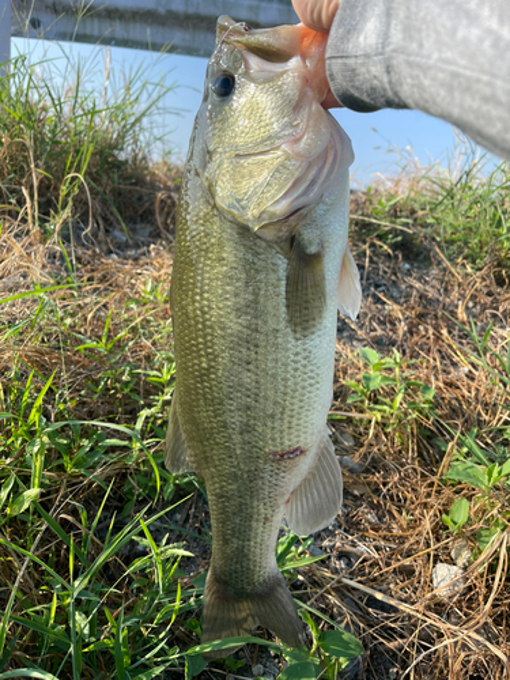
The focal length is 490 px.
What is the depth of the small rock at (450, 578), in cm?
45.7
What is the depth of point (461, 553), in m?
0.465
